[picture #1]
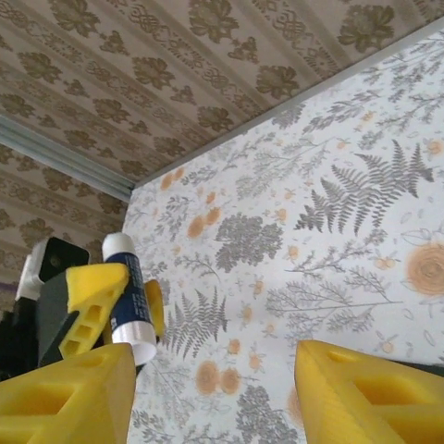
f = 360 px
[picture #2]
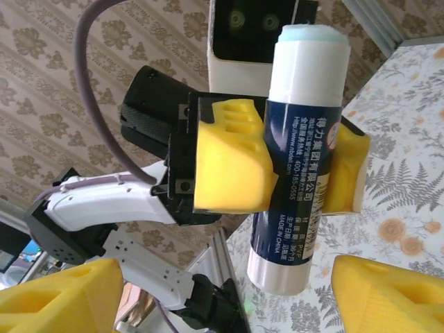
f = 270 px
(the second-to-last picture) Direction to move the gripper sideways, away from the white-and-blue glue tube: right.
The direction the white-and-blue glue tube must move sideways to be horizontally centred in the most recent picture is left.
